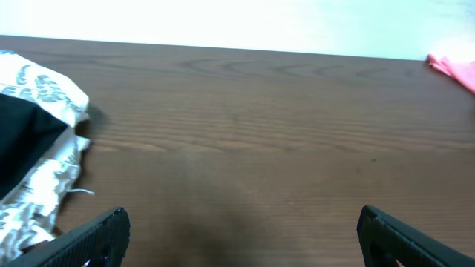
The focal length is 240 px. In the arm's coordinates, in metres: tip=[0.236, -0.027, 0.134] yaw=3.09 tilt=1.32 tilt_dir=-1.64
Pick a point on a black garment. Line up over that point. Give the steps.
Black garment: pixel (32, 129)
Going straight down, the gripper lands: below the picture
Gap right in the picture ≈ -0.180 m
Gap up in the picture ≈ 0.113 m
Picture right, in the arm's axes = (cos(yaw), sin(yaw)) = (cos(3.09), sin(3.09)) = (-0.999, 0.052)
Picture up, in the arm's axes = (-sin(yaw), cos(yaw)) = (-0.052, -0.999)
Move = gap right × picture right + gap up × picture up = -0.180 × (-0.999, 0.052) + 0.113 × (-0.052, -0.999) = (0.174, -0.122) m
New position = tip + move = (0.236, -0.027) + (0.174, -0.122) = (0.410, -0.149) m
Distance to move = √(0.174² + (-0.122)²) = 0.213 m
Already lined up (within 0.02 m)? 0.213 ≥ 0.02, so no
